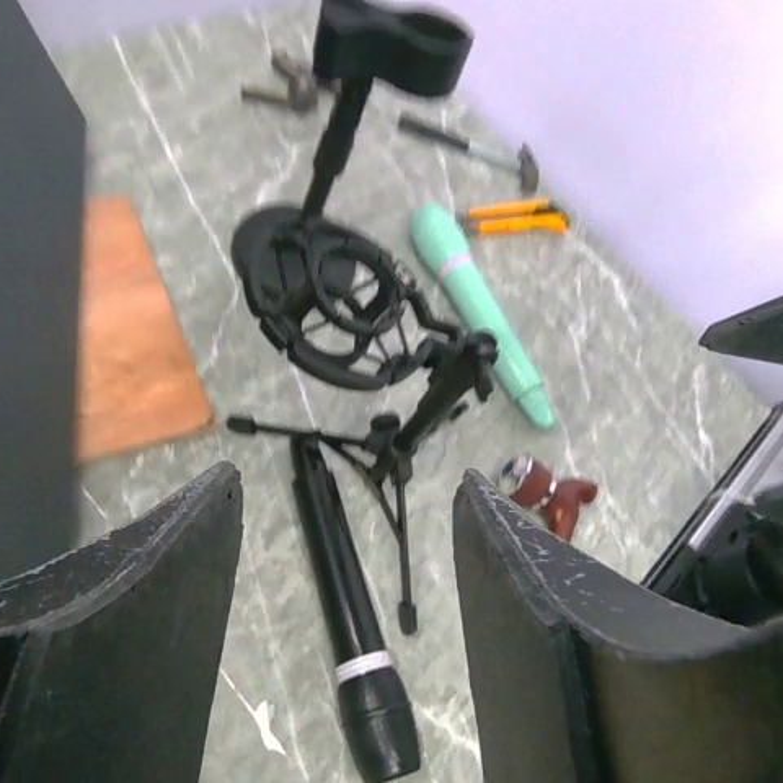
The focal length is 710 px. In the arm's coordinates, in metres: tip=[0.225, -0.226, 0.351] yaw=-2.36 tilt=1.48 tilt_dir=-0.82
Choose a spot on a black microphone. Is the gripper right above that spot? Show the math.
Black microphone: pixel (371, 694)
Spot straight below the gripper: (173, 723)
Offset right in the image: about 0.109 m
Offset up in the image: about 0.019 m
Image right, in the arm's axes = (cos(yaw), sin(yaw)) = (cos(-2.36), sin(-2.36)) = (-0.710, -0.704)
Image up, in the arm's axes = (-sin(yaw), cos(yaw)) = (0.704, -0.710)
Move = offset right * image right + offset up * image up = 0.109 * (-0.710, -0.704) + 0.019 * (0.704, -0.710) = (-0.064, -0.090) m
Target = tip + move = (0.225, -0.226) + (-0.064, -0.090) = (0.161, -0.316) m
Length of the move = sqrt((-0.064)^2 + (-0.090)^2) = 0.110 m
Lined up (within 0.02 m)? 0.110 >= 0.02, so no
